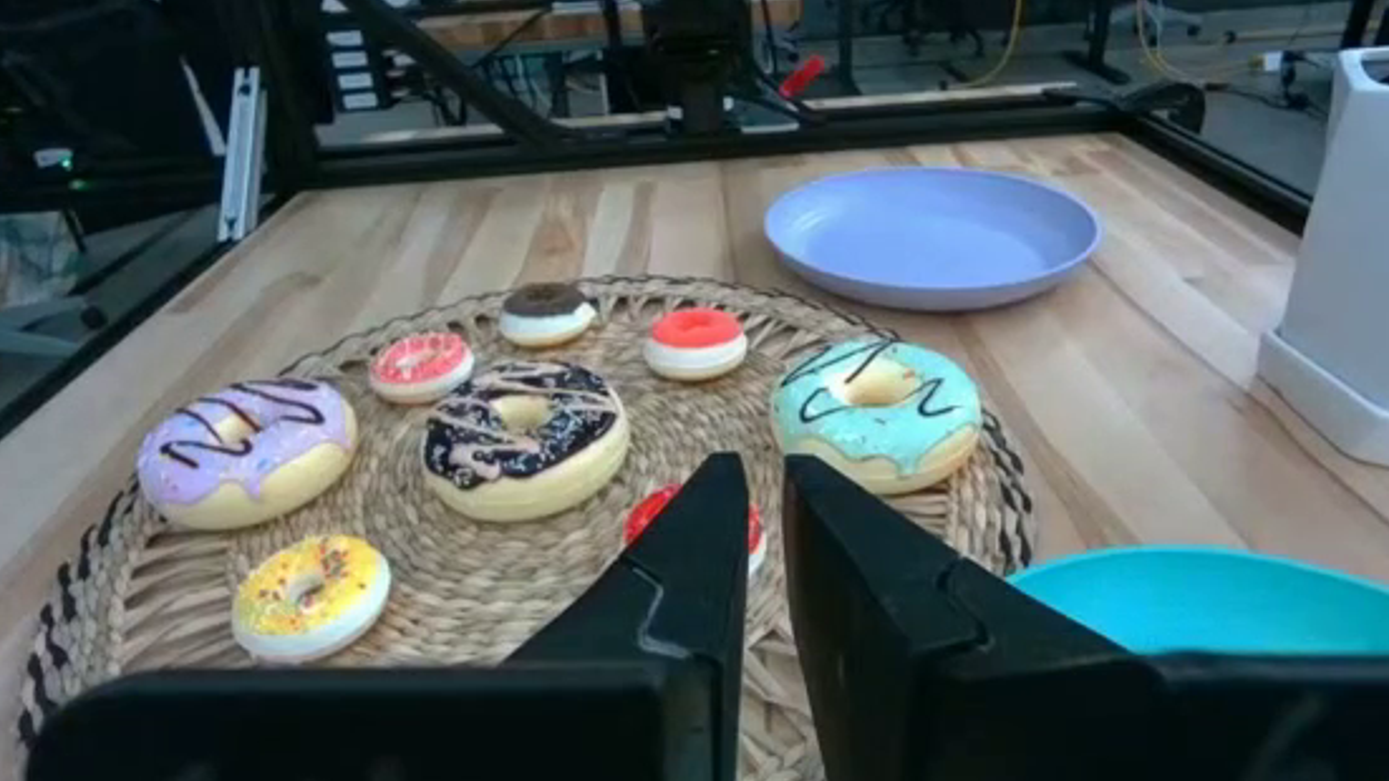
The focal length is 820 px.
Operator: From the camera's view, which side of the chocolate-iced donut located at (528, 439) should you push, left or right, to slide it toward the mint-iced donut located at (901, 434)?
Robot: left
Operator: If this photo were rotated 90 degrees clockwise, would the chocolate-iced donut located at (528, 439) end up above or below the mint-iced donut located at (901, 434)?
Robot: above
